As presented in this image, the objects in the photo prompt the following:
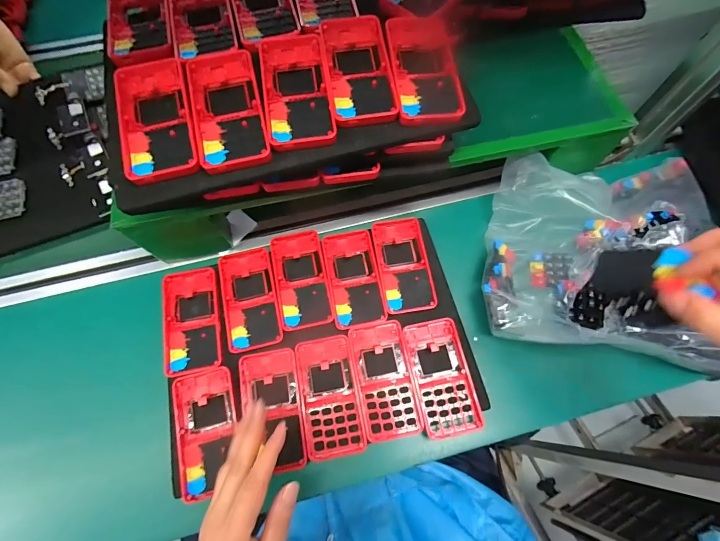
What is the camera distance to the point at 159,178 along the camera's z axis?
31.2cm

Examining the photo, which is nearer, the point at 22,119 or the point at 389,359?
the point at 389,359

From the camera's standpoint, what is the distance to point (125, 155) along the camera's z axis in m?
0.31

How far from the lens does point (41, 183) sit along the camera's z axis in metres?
0.49

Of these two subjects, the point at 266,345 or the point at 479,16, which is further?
the point at 479,16

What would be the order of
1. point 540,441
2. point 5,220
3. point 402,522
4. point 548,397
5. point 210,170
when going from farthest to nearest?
point 540,441
point 5,220
point 548,397
point 402,522
point 210,170

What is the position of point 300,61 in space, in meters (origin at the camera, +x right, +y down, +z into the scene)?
(-0.061, -0.212, 0.357)

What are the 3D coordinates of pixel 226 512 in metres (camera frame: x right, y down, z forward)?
(-0.102, 0.183, 0.267)

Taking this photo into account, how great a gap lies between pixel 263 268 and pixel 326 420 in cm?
19.5

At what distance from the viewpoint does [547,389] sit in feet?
1.44

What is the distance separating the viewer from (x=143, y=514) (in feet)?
3.46

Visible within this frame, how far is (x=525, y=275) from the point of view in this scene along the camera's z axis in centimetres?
44.9

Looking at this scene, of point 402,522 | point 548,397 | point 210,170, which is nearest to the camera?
point 210,170

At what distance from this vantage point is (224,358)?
1.303 ft

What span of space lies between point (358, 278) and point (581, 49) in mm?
412

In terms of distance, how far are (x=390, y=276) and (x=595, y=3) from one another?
45.1 cm

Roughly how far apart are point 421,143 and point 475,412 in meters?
0.29

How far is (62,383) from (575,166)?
3.782 feet

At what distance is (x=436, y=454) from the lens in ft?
1.24

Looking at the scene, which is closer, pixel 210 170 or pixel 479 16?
pixel 210 170

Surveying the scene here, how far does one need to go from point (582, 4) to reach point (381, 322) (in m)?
0.49

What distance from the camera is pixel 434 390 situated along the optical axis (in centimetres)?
39.0

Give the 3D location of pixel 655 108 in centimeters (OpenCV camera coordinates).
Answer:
(38.4, -21.0, 45.6)
